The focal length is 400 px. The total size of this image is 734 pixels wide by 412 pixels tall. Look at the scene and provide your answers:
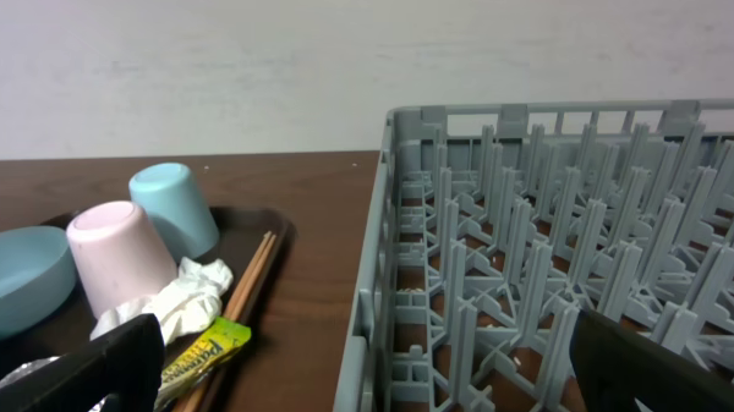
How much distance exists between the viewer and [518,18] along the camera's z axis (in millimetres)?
508

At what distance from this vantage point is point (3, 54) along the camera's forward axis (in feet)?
1.915

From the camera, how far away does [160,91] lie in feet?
1.949

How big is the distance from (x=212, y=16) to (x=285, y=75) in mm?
121

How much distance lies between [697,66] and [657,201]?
24.8 centimetres

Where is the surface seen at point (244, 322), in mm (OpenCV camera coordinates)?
(-97, 92, 316)

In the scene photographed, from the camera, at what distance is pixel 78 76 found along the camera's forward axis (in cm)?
59.2

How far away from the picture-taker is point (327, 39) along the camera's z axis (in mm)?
539

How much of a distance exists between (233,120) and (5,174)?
378 millimetres

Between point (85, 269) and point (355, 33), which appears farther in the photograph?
point (355, 33)

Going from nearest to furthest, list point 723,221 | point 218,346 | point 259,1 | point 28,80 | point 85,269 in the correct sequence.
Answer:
point 218,346, point 85,269, point 723,221, point 259,1, point 28,80

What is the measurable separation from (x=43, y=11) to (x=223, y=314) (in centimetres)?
53.9

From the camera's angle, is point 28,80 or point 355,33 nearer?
point 355,33

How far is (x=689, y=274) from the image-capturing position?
332mm

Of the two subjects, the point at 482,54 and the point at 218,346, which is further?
the point at 482,54

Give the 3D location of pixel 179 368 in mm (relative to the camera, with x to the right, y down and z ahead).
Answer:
(-126, 110, 268)

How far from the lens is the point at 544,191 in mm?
437

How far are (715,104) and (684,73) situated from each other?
12.3 centimetres

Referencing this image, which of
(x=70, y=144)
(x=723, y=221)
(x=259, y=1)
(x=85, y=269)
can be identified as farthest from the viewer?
(x=70, y=144)

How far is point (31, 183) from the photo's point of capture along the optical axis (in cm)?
59.0

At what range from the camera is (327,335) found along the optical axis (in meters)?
0.310

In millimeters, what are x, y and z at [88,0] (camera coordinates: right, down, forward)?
(-380, -281, 537)

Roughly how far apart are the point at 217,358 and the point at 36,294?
0.574 feet
